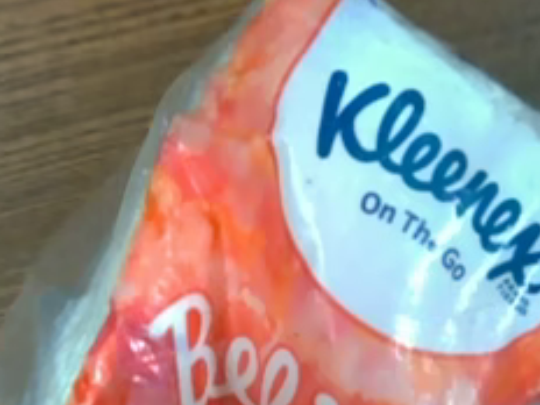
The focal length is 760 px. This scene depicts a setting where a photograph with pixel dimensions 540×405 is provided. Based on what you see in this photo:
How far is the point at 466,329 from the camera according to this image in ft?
0.24

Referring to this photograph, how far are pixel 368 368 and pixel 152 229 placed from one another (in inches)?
0.98

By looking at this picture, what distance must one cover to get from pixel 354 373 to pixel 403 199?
0.02 meters

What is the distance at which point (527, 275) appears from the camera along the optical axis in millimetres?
75

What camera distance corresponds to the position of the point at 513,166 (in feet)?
0.25

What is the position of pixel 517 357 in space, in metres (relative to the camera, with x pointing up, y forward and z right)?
(-0.015, 0.076, 0.025)

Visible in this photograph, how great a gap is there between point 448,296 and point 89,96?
12.6 centimetres

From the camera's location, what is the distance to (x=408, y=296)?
73 mm

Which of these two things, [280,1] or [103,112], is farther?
[103,112]

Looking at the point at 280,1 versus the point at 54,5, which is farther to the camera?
the point at 54,5

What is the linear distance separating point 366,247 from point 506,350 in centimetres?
1.8

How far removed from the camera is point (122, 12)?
177mm

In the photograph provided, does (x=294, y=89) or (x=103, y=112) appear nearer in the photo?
(x=294, y=89)

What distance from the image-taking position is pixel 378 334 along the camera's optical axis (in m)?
0.07

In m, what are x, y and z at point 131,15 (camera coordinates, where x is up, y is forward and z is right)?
(0.043, 0.177, -0.032)

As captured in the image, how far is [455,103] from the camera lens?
0.07 metres

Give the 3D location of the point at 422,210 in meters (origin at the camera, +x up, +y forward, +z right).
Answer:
(-0.001, 0.074, 0.015)

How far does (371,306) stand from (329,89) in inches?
0.83

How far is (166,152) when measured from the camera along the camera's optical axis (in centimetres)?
7.5

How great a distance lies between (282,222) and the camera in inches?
2.89

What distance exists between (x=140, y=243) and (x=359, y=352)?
2.4 cm
